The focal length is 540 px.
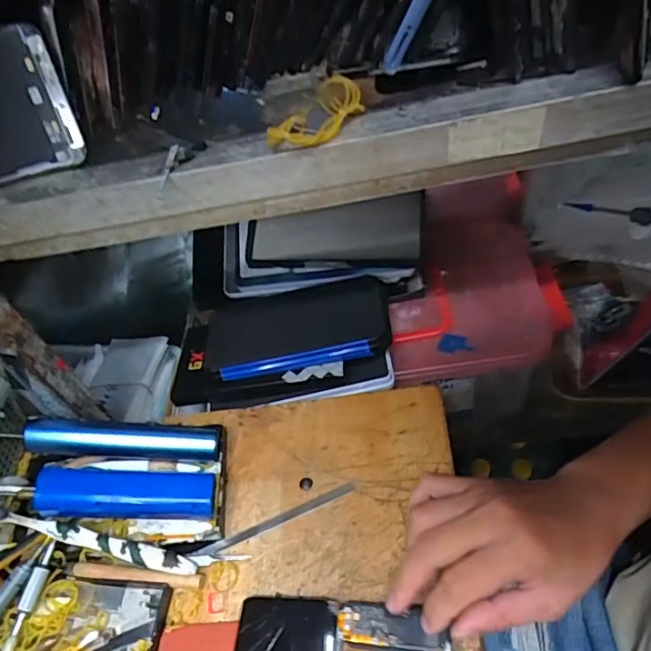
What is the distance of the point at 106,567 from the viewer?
0.378 meters

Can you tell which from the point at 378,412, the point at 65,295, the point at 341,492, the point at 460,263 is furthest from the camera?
the point at 65,295

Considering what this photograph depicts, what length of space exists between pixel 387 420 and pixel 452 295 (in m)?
0.176

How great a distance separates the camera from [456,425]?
0.579 meters

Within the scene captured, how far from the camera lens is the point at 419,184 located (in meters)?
0.327

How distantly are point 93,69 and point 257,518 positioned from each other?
0.315 m

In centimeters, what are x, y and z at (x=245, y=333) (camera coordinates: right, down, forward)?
(-8.2, 1.3, 55.5)

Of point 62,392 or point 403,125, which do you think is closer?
point 403,125

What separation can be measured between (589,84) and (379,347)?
0.248 m

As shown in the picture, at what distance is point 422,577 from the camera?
30.9 centimetres

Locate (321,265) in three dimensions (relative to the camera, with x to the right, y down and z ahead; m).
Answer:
(-0.005, -0.052, 0.532)

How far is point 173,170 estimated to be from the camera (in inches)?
12.59

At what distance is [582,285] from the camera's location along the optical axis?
62.8 cm

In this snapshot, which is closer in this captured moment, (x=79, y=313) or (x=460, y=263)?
(x=460, y=263)

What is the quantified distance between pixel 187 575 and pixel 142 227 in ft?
0.793

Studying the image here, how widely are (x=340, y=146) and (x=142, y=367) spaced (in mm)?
407

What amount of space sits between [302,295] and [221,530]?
0.243 metres

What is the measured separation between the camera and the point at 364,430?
0.438 meters

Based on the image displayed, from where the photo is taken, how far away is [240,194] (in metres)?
0.328

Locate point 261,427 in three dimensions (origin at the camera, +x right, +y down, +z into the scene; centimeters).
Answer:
(-5.6, 9.1, 45.7)

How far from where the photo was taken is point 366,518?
1.266 feet

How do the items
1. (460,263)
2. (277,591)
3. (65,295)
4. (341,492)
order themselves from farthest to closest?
1. (65,295)
2. (460,263)
3. (341,492)
4. (277,591)

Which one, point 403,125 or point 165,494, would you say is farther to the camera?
point 165,494
